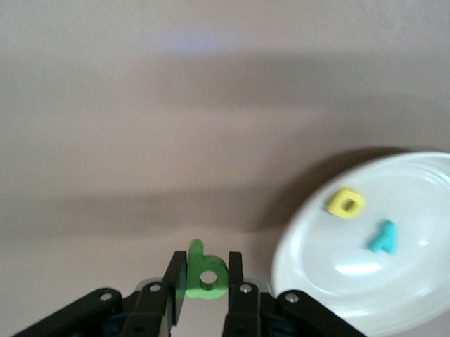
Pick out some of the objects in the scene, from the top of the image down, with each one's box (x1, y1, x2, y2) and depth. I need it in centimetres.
- white plate: [272, 152, 450, 337], 24.3 cm
- yellow letter block: [327, 187, 366, 219], 22.2 cm
- teal plastic letter: [368, 220, 397, 255], 23.6 cm
- teal plastic letter: [186, 239, 229, 300], 15.2 cm

